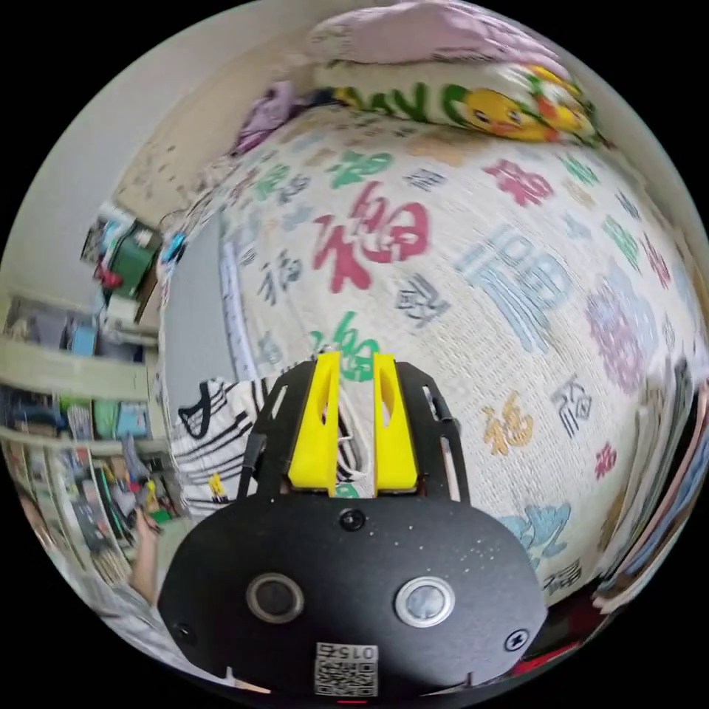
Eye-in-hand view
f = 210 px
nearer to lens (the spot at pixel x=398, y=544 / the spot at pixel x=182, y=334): the spot at pixel x=398, y=544
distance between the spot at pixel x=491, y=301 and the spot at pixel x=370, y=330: 18 cm
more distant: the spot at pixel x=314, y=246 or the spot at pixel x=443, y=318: the spot at pixel x=314, y=246
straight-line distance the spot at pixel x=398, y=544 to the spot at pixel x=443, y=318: 27 cm
